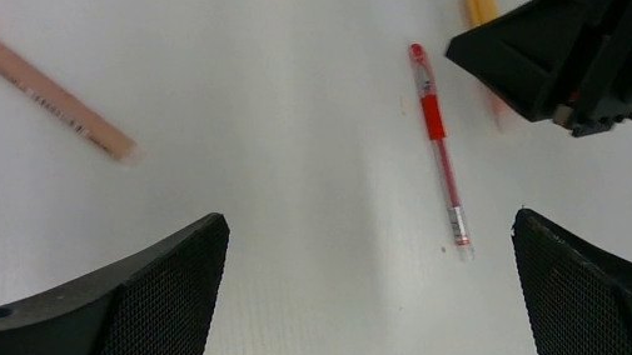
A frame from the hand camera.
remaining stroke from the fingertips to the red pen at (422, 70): 17.8 centimetres.
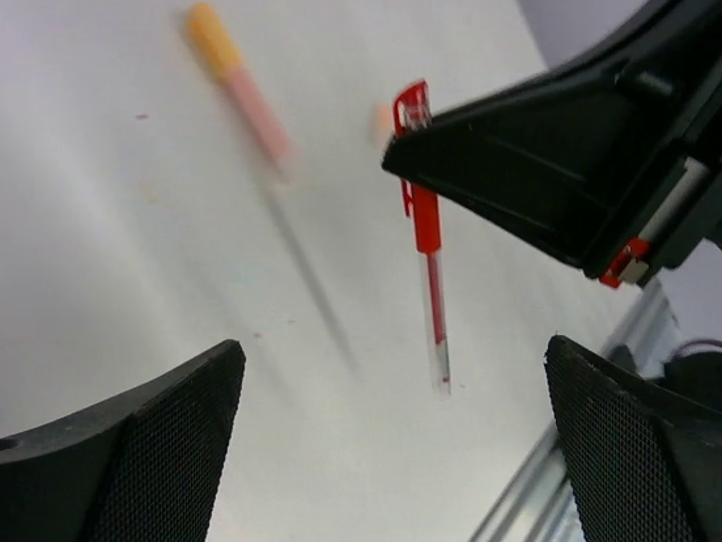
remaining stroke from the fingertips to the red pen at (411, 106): 8.2 centimetres.
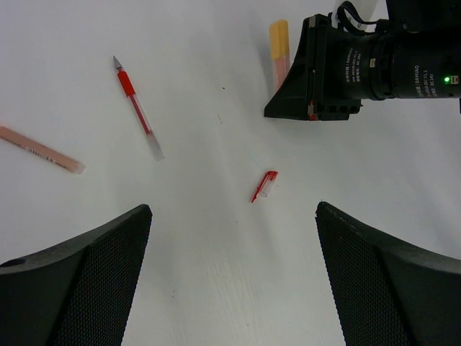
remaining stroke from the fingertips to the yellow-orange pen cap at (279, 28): 31.1 centimetres.
